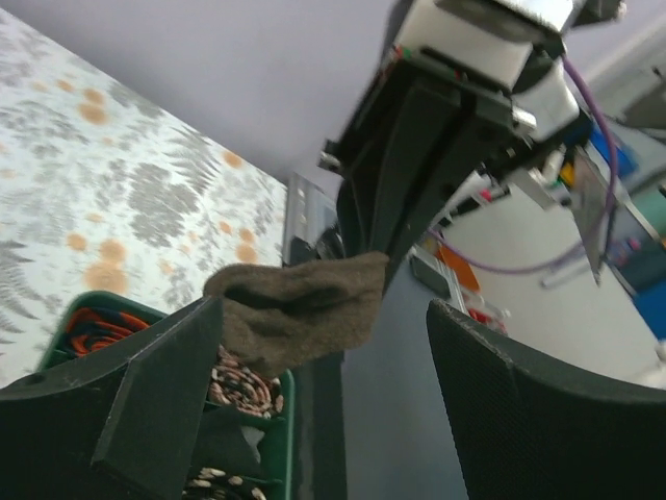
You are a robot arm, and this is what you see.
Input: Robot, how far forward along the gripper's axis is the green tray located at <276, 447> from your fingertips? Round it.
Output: 3 cm
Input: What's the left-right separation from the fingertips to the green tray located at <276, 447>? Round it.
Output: 5 cm to the left
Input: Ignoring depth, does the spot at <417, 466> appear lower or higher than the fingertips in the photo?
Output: lower
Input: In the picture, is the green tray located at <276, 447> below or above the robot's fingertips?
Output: below
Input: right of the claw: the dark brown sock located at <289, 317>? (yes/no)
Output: no
